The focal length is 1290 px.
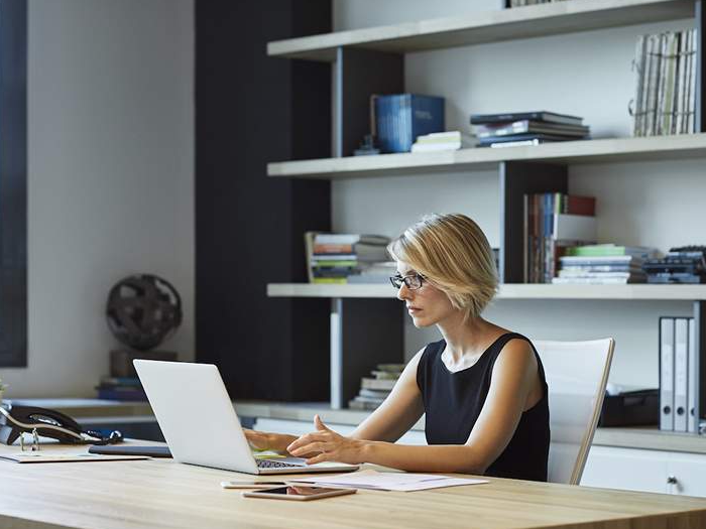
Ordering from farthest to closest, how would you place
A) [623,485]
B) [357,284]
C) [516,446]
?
[357,284]
[623,485]
[516,446]

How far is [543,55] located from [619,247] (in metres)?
0.84

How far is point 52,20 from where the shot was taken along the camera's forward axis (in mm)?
4879

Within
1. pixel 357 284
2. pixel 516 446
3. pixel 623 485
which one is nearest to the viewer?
pixel 516 446

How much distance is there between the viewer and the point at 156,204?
514cm

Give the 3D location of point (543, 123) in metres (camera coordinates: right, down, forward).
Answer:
(0.59, -0.44, 4.01)

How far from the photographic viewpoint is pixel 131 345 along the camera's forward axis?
4.87m

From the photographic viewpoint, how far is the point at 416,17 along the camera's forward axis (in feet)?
15.5

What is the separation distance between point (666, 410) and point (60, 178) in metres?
2.42

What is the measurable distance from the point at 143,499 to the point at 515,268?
2.12 m

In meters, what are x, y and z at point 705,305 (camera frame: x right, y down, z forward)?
(1.00, 0.12, 3.66)

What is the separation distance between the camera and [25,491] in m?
2.32

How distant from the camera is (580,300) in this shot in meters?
4.23

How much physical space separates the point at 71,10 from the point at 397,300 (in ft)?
5.49

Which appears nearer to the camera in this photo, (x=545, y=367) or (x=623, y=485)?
(x=545, y=367)

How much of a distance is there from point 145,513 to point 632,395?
84.2 inches

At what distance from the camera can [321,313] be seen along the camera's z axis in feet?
16.0

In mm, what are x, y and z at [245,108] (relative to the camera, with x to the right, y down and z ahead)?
(-411, -599, 4950)

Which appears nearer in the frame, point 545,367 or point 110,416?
point 545,367

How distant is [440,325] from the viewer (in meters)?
2.90

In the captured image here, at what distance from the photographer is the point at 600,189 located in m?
4.18

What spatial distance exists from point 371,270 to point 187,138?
1.13 meters

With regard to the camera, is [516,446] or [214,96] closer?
[516,446]
